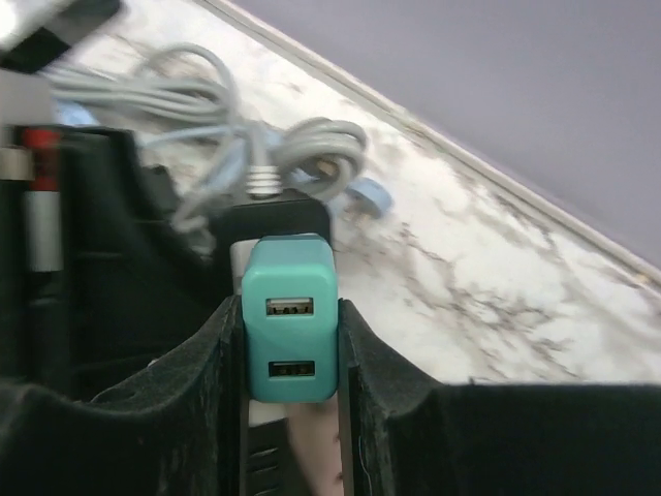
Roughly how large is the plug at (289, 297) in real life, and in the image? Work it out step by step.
Real size ≈ 5.0 cm
Endpoints: (289, 236), (289, 402)
Size in the image = 402 − 236 = 166 px
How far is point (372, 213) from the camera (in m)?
0.392
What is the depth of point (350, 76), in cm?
44.4
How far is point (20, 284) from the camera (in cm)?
13.7
